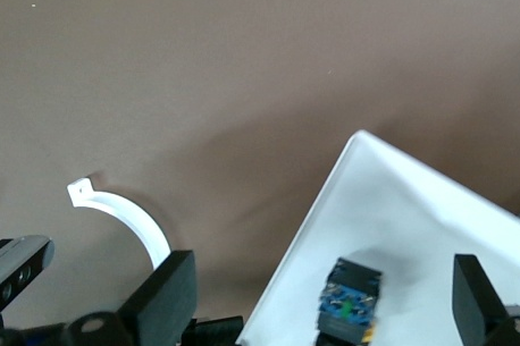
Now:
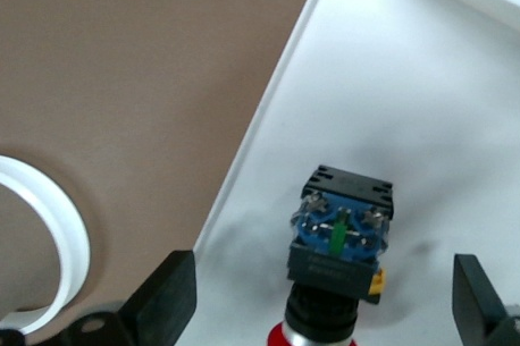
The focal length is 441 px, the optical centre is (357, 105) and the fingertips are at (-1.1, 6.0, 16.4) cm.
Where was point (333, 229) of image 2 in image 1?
[343, 304]
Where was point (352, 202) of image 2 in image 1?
[355, 291]
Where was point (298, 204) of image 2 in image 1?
[324, 285]
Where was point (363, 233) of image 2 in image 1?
[360, 308]
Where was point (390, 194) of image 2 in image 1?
[378, 284]
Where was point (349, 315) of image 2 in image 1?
out of view
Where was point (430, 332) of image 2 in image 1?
out of view
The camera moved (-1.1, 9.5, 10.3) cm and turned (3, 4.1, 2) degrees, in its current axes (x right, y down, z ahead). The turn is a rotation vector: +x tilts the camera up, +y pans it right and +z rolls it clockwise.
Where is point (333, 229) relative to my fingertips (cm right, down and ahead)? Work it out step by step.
In image 1: (343, 304)
Lens distortion: small
Without the rotation = (343, 304) rotated by (-3, -4.1, -2) degrees = (318, 334)
Parallax in y = 334 - 229 = 105 px
Pixels from centre = 334 - 105 = 229 px
Depth = (focal length × move down - pixels from centre × move ahead) / parallax = (441 × 9.5 - 229 × 10.3) / 105 = (4189.5 - 2358.7) / 105 = 1830.8 / 105 = 17.4 cm
Right of the camera = (x - centre x) × depth / focal length = (333 - 357) × 17.4 / 441 = -0.9 cm
Down from the camera = (y - centre y) × depth / focal length = (229 - 105) × 17.4 / 441 = 4.9 cm
Offset = (right, down, depth) - fingertips = (-0.9, 4.9, 17.4) - (-1.1, 6.0, 16.4) = (0.2, -1.1, 1.0) cm
Would closing now pinch that exact spot? maybe
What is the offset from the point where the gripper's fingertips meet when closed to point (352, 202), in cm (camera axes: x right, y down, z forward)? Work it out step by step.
In image 1: (355, 291)
Lens distortion: small
Without the rotation = (355, 291) rotated by (-3, -4.1, -2) degrees = (330, 320)
Parallax in y = 320 - 202 = 118 px
Pixels from centre = 320 - 105 = 215 px
Depth = (focal length × move down - pixels from centre × move ahead) / parallax = (441 × 9.5 - 215 × 10.3) / 118 = (4189.5 - 2214.5) / 118 = 1975 / 118 = 16.7 cm
Right of the camera = (x - centre x) × depth / focal length = (352 - 357) × 16.7 / 441 = -0.2 cm
Down from the camera = (y - centre y) × depth / focal length = (202 - 105) × 16.7 / 441 = 3.7 cm
Offset = (right, down, depth) - fingertips = (-0.2, 3.7, 16.7) - (-1.1, 6.0, 16.4) = (0.9, -2.3, 0.3) cm
Would closing now pinch that exact spot? no
